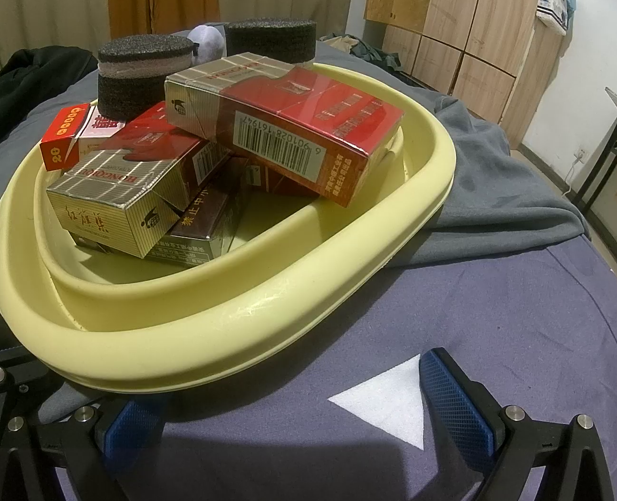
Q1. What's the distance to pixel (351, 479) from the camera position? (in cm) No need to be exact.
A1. Approximately 8 cm.

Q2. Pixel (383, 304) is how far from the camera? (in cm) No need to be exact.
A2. Approximately 13 cm.

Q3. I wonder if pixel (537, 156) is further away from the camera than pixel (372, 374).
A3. Yes.

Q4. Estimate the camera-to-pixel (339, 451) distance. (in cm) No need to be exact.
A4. Approximately 9 cm.

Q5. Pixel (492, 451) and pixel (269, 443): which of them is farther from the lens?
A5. Pixel (269, 443).

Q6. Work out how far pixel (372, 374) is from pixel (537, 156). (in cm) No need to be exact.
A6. Approximately 200 cm.

